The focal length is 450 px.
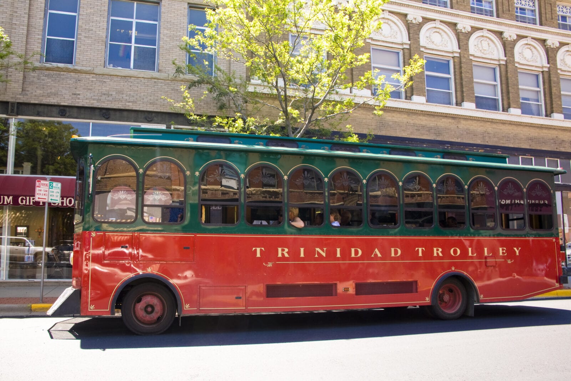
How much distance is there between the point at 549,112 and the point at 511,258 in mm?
13224

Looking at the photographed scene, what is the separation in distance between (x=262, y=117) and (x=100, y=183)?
8519 millimetres

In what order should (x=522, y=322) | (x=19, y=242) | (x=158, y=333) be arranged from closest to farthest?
(x=158, y=333) → (x=522, y=322) → (x=19, y=242)

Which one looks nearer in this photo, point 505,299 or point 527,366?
point 527,366

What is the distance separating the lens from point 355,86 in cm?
1248

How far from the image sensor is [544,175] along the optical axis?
9.66m

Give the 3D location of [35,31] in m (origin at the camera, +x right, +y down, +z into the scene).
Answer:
(-7.69, -4.89, 13.77)

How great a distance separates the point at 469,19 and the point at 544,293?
43.7 ft

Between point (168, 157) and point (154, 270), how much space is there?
5.94ft

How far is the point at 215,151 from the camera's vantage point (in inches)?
294

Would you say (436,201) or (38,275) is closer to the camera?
(436,201)

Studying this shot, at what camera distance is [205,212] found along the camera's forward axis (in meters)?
7.27

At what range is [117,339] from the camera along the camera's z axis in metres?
6.71

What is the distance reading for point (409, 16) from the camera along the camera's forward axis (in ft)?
58.6

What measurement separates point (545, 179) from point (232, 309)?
7.28 meters

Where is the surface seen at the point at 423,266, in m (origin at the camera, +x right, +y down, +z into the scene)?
(2.60, 1.43, 8.41)

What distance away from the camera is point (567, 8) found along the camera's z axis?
67.4 ft

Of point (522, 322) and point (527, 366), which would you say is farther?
point (522, 322)

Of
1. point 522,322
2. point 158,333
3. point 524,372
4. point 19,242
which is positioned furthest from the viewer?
point 19,242

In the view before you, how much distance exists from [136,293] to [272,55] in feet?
23.3

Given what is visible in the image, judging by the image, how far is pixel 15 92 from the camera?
1322cm

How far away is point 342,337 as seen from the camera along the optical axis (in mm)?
7145

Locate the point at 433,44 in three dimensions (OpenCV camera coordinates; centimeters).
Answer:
(598, -590, 1809)
